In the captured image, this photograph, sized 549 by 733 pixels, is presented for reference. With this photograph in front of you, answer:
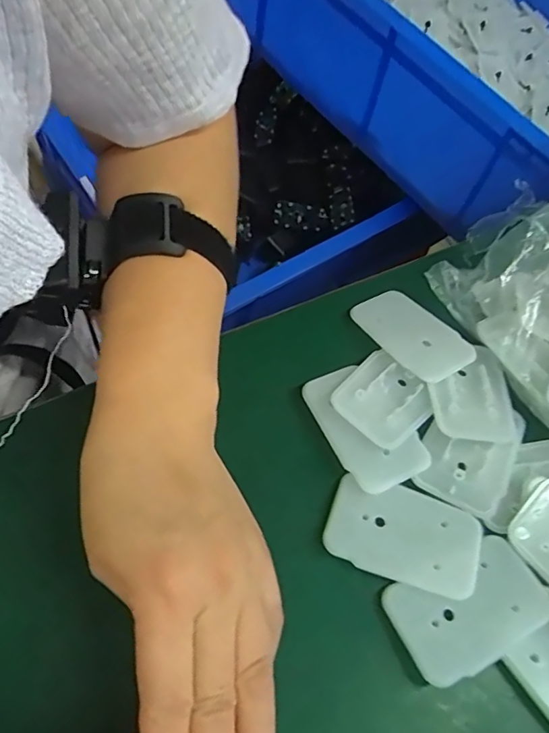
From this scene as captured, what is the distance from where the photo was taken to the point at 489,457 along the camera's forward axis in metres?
0.27

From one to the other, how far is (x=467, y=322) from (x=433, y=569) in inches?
5.65

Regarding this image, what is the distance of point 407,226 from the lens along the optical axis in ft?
1.79

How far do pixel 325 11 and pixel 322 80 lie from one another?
0.07m

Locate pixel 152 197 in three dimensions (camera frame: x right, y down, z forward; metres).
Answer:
(-0.059, -0.082, 0.261)

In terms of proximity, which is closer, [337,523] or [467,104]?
[337,523]

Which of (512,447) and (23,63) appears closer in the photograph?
(23,63)

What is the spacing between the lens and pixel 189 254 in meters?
0.25

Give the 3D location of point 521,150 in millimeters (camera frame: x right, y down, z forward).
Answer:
(185, -161, 403)

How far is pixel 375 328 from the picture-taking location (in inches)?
12.14

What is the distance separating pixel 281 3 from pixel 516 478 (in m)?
0.54

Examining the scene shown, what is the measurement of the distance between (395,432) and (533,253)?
0.13m

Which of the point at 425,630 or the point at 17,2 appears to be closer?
the point at 17,2

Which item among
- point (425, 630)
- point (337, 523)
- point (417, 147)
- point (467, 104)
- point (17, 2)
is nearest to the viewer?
point (17, 2)

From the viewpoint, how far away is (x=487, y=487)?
0.857 feet

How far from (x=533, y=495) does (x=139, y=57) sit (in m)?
0.27

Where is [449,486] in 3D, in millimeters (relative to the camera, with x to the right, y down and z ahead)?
(85, 58, 261)

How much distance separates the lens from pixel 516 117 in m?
0.40

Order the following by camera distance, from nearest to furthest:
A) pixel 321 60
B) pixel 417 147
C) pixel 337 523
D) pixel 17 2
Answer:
1. pixel 17 2
2. pixel 337 523
3. pixel 417 147
4. pixel 321 60

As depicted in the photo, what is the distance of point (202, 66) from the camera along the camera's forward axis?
246 mm

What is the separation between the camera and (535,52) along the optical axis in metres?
0.59

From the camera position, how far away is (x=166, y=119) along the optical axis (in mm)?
255
